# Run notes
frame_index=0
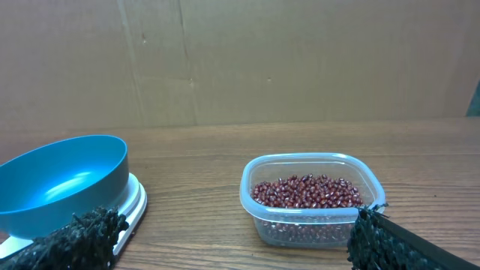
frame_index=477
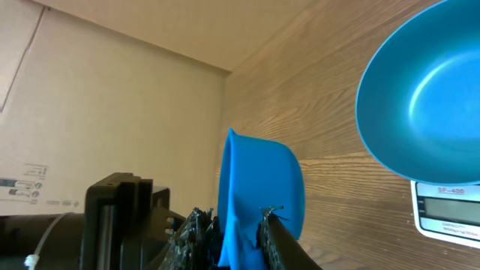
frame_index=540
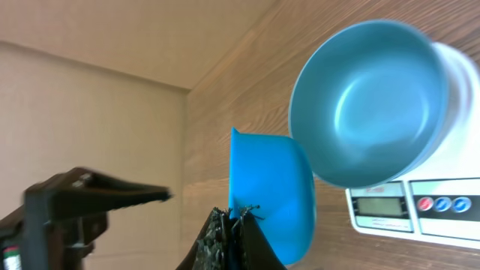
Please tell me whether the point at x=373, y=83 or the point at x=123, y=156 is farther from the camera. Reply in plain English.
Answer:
The point at x=123, y=156 sits farther back.
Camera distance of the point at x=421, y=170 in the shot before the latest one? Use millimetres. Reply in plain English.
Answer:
Estimated at 232 millimetres.
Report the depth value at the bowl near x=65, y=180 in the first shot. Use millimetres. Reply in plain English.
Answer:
Estimated at 372 millimetres.
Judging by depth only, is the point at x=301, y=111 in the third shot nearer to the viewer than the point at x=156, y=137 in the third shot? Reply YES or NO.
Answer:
YES
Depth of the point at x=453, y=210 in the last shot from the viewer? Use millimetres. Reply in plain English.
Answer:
About 230 millimetres from the camera.
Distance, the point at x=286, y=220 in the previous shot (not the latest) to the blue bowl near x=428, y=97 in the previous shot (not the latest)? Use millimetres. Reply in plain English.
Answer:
They're about 269 millimetres apart.
